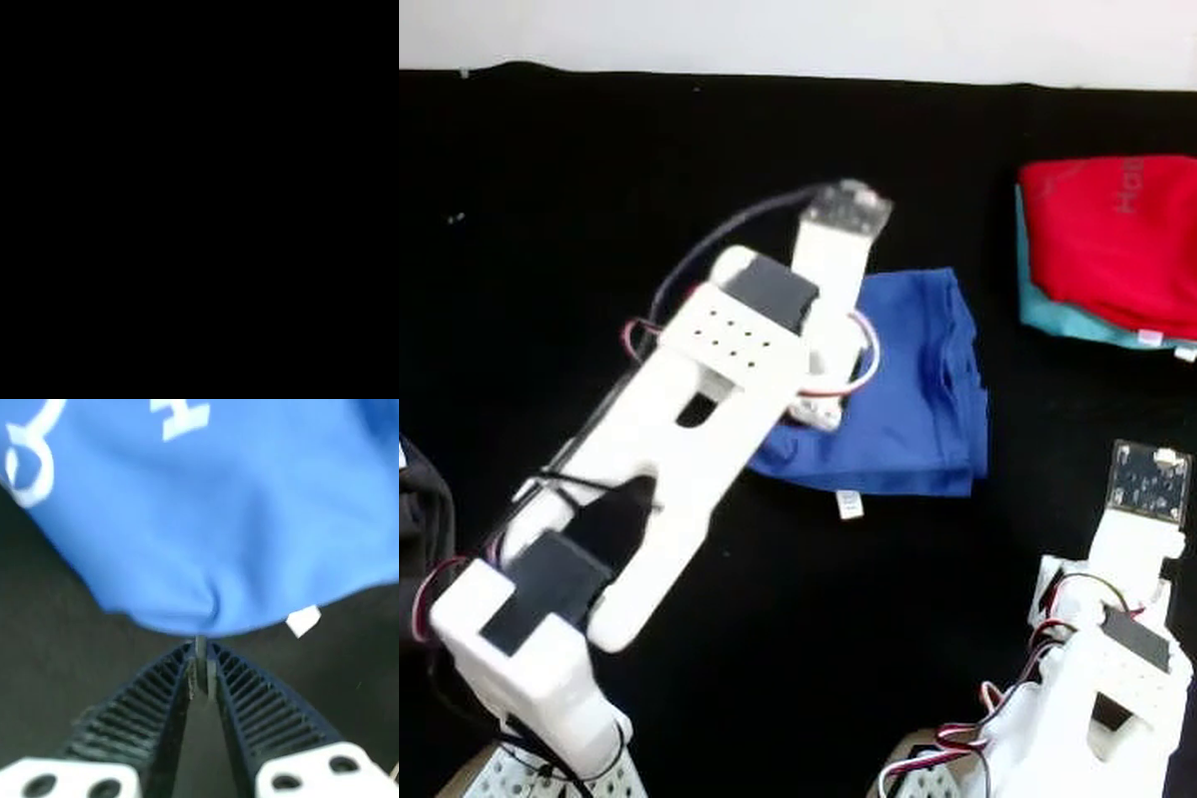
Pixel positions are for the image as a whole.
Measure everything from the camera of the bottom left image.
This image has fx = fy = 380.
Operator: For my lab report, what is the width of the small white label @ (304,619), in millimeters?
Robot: About 11 mm.
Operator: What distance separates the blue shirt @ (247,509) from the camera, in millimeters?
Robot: About 172 mm.
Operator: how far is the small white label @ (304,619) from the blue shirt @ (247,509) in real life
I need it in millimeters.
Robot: About 61 mm.
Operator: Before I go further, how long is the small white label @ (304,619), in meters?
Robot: About 0.017 m.
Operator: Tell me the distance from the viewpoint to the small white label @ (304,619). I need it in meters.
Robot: About 0.190 m.
